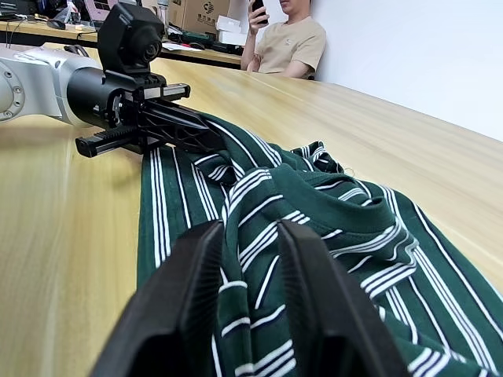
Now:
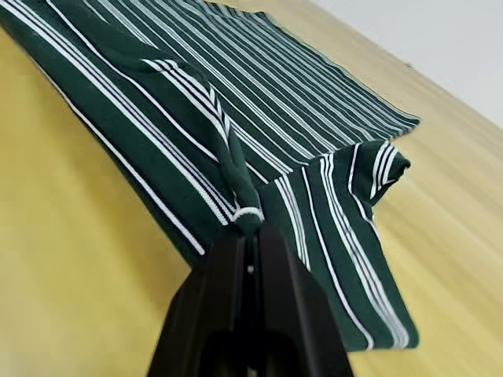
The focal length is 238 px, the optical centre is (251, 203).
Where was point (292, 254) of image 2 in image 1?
on the gripper
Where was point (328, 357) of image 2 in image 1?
on the gripper
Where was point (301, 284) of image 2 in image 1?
on the gripper
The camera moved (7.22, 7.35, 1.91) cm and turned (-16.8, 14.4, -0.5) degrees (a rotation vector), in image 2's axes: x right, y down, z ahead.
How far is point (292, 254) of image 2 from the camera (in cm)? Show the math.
In image 1: it moves with the camera, so can't triangulate
Depth by eye ~ 7.4 cm
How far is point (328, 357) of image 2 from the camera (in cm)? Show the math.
In image 1: it moves with the camera, so can't triangulate
Depth by eye ~ 5.0 cm
